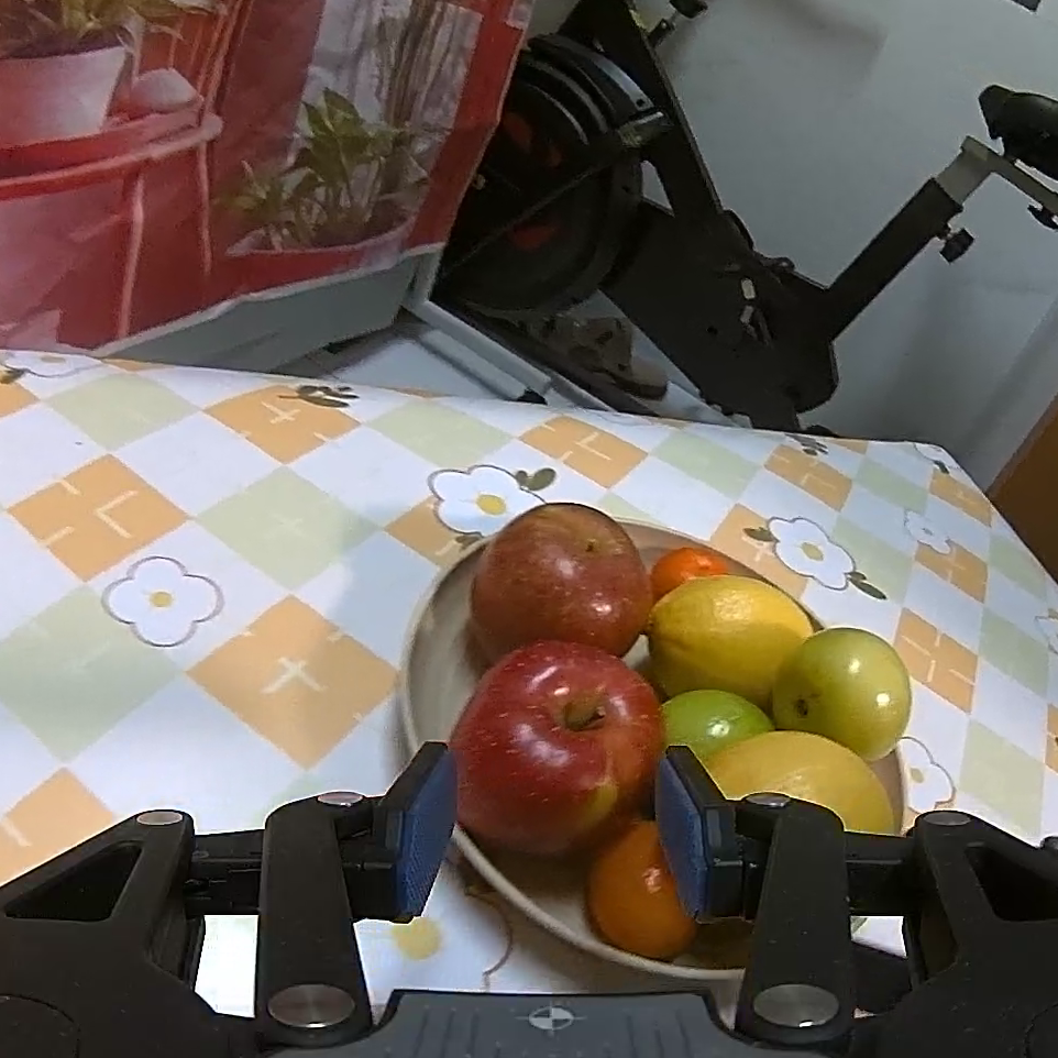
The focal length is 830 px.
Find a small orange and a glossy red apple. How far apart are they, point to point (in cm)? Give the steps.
Small orange: at (638, 892), depth ≈ 21.7 cm
Glossy red apple: at (558, 761), depth ≈ 21.0 cm
Gap in the image plane ≈ 4.6 cm
Depth gap = 21.7 − 21.0 = 0.7 cm
Total distance = √(gap in the image plane² + depth gap²) = √(4.6² + 0.7²) = 4.7 cm
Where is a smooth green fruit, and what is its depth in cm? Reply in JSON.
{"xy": [841, 690], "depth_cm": 24.0}
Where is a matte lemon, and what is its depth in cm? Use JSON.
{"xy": [728, 637], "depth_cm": 27.6}
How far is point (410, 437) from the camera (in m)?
0.386
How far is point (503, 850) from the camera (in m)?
0.233
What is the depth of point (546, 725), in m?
0.215
